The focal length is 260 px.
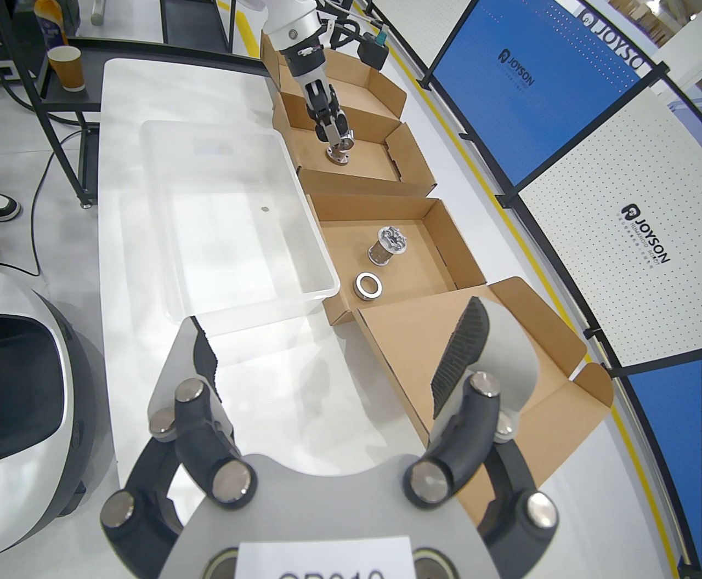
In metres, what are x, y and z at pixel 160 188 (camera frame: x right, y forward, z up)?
(-0.285, 0.396, 0.150)

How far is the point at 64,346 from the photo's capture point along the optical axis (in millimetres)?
541

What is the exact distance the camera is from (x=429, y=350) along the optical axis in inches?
14.00

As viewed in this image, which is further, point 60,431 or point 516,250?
point 516,250

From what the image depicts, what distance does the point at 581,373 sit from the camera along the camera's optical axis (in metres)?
0.410

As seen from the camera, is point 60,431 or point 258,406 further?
point 60,431

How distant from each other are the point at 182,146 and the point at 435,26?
3.132 metres

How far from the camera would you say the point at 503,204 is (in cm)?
208.1

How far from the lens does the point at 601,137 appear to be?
156.4 centimetres

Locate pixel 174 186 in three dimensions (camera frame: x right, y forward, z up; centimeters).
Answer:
(-26.9, 40.7, 15.7)

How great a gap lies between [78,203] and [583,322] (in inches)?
116.07

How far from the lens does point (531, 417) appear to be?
0.344m

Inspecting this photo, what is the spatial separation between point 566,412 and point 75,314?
1.254 m

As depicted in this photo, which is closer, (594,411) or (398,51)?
(594,411)

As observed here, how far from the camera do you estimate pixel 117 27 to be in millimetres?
1337

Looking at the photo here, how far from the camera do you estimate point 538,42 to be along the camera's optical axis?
1.687 meters

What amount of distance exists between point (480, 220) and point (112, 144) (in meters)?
1.949
